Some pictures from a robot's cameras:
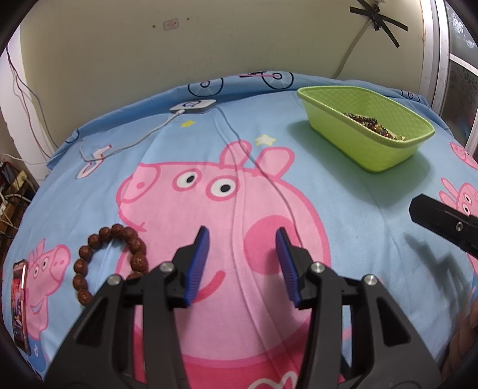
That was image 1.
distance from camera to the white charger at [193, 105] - 33.8 centimeters.
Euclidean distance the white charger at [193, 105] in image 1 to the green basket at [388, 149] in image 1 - 34.2 centimeters.
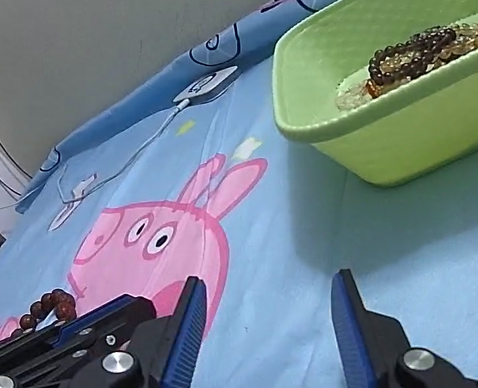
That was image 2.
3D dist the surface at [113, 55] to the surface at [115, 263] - 36.5 centimeters.
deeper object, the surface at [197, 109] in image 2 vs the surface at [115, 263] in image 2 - The surface at [197, 109] in image 2.
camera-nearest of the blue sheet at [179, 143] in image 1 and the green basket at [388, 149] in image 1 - The green basket.
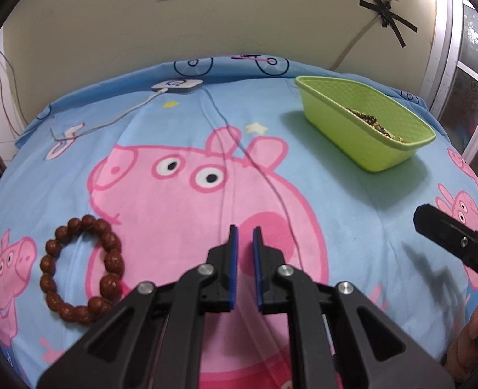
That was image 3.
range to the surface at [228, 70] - 31.9 centimeters.
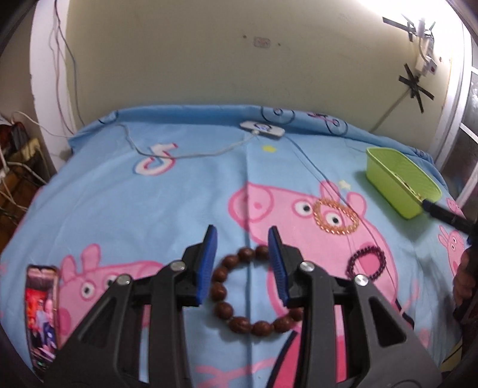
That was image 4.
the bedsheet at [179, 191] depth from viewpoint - 23.5 centimeters.
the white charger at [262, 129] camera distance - 38.6 centimeters.
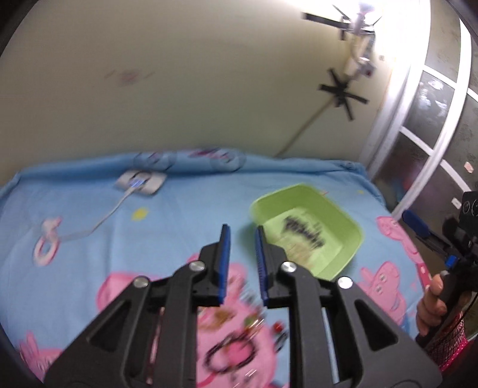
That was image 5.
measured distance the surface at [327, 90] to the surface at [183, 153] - 38.0 centimeters.
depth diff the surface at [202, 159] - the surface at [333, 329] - 32.2 centimeters.
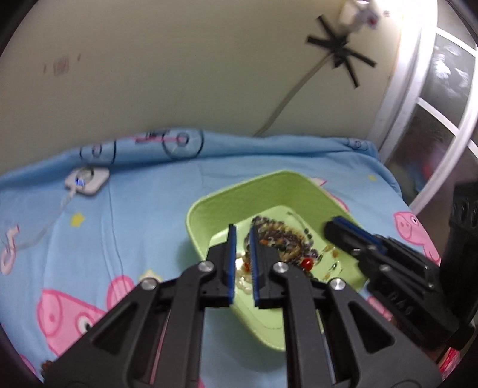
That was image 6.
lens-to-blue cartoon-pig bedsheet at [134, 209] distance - 22.2 centimeters.
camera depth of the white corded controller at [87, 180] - 22.9 centimeters.
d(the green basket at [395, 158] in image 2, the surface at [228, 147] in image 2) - 17.9 centimeters.
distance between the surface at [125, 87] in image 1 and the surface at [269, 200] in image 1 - 44.0 centimeters.
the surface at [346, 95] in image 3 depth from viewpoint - 25.6 centimeters.
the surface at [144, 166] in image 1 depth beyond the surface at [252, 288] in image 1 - 11.0 centimeters.
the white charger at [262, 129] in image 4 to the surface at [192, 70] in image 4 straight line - 21.3 centimeters.
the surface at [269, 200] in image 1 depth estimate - 15.9 centimeters.
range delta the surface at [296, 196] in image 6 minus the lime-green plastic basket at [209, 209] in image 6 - 5.7 centimeters.
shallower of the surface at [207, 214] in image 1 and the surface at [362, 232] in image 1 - The surface at [362, 232] in image 1.
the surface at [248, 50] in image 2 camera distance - 44.9 centimeters.
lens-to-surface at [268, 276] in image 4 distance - 16.1 centimeters.
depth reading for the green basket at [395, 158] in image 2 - 15.7 centimeters.
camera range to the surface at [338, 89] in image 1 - 24.5 centimeters.
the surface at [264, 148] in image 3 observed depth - 19.0 centimeters.
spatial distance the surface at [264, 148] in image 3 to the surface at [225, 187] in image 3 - 6.3 centimeters.
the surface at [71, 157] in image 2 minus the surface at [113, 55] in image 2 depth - 15.6 centimeters.
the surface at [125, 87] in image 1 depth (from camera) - 33.4 centimeters.
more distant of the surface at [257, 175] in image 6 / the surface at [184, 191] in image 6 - The surface at [257, 175] in image 6.
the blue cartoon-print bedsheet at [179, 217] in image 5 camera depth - 29.7 centimeters.
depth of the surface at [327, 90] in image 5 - 38.2 centimeters.
